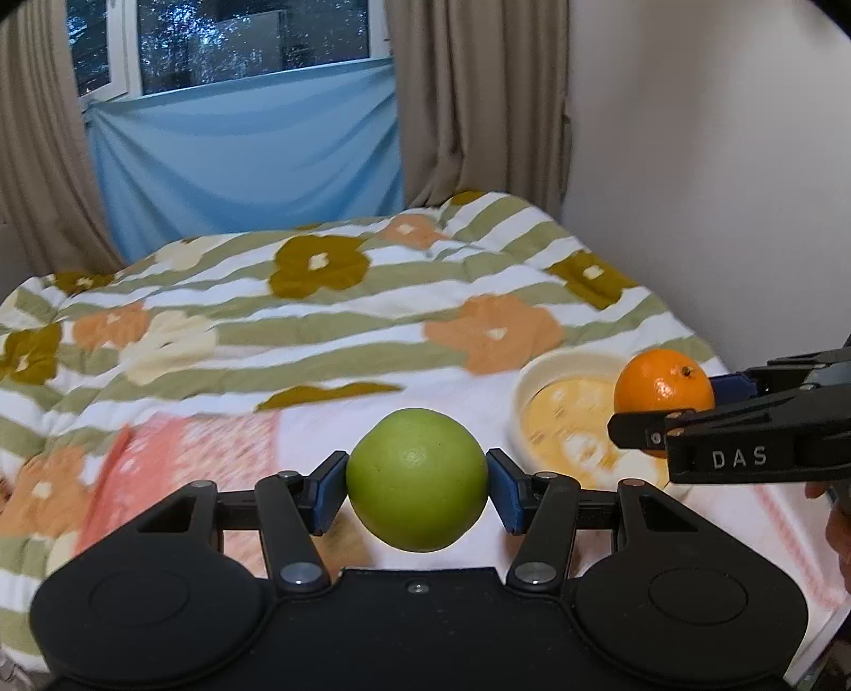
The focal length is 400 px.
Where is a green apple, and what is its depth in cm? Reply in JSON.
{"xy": [418, 471], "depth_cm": 12.1}
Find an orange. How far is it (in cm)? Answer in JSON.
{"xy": [660, 380], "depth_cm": 17.2}
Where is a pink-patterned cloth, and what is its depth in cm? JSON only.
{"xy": [169, 452], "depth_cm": 33.6}
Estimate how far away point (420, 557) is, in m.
0.272
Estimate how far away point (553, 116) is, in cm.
116.3
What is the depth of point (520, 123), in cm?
118.8
